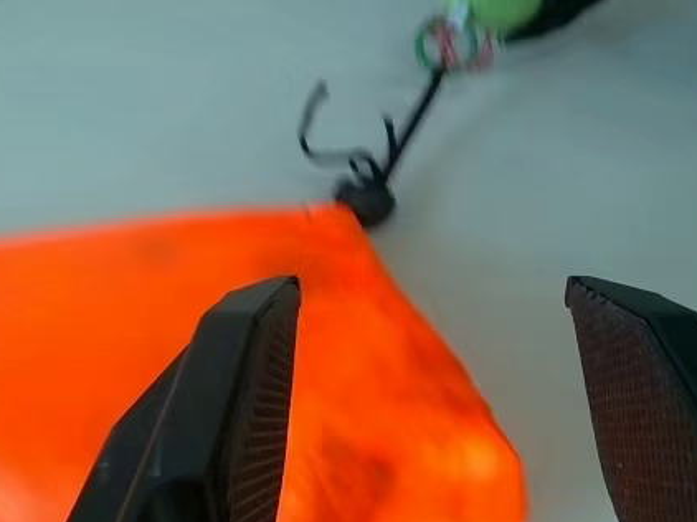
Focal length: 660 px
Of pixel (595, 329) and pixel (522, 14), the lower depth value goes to pixel (595, 329).
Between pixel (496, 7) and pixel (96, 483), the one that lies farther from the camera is pixel (496, 7).
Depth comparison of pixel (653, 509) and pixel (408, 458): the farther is pixel (408, 458).
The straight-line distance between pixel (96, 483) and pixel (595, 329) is 7 centimetres.
